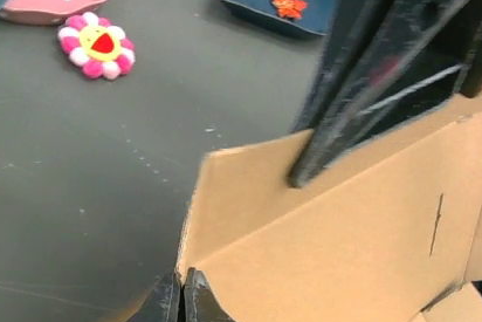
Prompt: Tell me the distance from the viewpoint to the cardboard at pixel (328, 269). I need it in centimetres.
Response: 26.7 centimetres

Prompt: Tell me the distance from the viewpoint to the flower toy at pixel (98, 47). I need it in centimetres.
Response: 42.2 centimetres

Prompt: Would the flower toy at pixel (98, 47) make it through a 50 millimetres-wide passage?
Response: no

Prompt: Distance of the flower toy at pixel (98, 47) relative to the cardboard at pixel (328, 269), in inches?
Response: 11.6 inches

